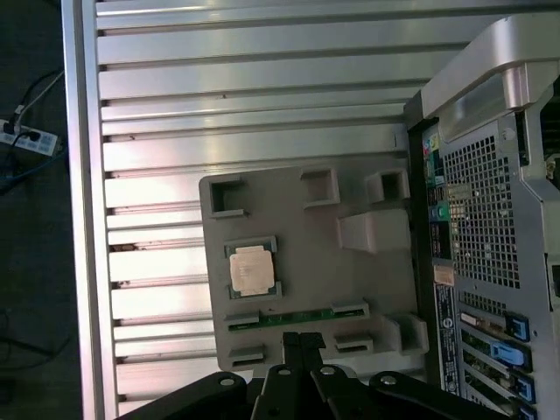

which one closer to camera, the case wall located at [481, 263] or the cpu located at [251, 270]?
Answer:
The case wall.
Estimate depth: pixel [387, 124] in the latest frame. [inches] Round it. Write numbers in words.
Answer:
Fifteen inches.
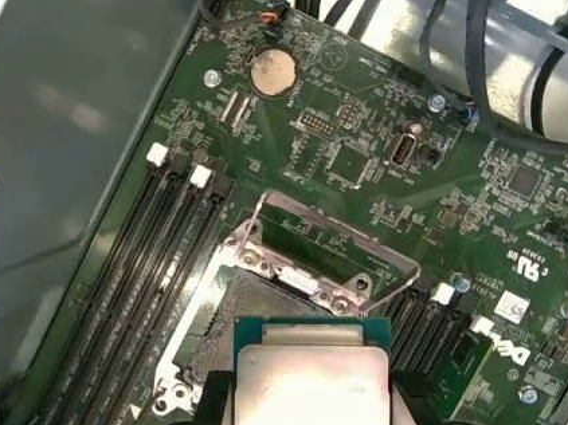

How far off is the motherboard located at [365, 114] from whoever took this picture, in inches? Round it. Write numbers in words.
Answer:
Nine inches.
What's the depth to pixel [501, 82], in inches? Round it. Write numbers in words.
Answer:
Ten inches.
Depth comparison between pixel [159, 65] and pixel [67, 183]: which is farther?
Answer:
Pixel [159, 65].
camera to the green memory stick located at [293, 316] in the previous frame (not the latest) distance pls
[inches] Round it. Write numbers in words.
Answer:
Fourteen inches.
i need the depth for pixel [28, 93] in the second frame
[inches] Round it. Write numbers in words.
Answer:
Five inches.
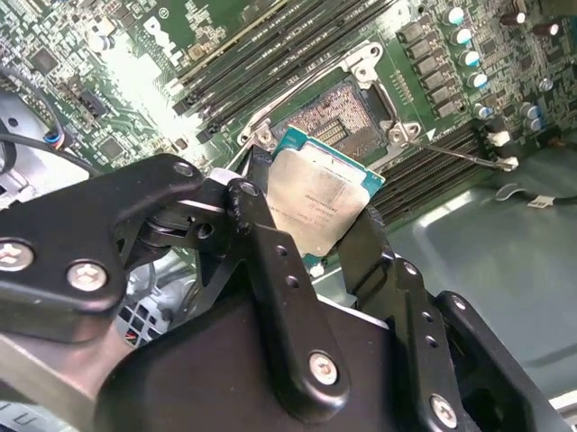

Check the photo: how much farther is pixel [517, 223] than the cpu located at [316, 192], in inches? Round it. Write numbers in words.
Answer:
Three inches.
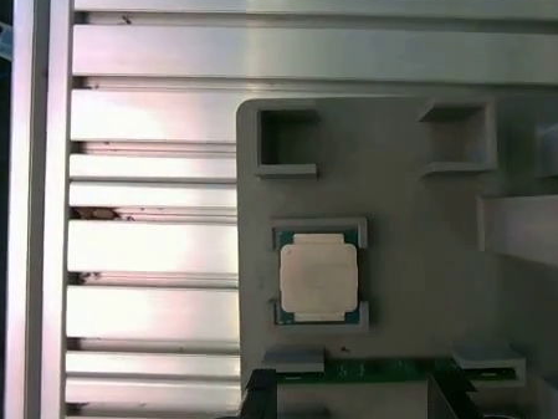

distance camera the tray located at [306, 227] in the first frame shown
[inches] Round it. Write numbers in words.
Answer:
Fourteen inches.
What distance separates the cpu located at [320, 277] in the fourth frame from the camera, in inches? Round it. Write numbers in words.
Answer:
Eleven inches.
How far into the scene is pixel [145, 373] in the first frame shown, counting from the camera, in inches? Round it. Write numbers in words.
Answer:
Fourteen inches.
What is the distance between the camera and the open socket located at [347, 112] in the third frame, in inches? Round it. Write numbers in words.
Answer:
Nine inches.
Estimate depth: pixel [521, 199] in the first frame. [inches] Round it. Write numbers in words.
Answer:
Nine inches.
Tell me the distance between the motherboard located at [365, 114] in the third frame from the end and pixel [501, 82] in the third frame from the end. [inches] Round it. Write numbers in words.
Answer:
Three inches.
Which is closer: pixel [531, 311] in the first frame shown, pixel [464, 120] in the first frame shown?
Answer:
Pixel [531, 311] in the first frame shown.
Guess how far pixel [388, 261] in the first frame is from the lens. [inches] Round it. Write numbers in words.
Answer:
Fifteen inches.
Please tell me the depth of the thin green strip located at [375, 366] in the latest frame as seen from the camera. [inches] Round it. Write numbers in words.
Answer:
Eleven inches.
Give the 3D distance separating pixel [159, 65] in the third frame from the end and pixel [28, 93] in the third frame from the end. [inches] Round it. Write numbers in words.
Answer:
Four inches.
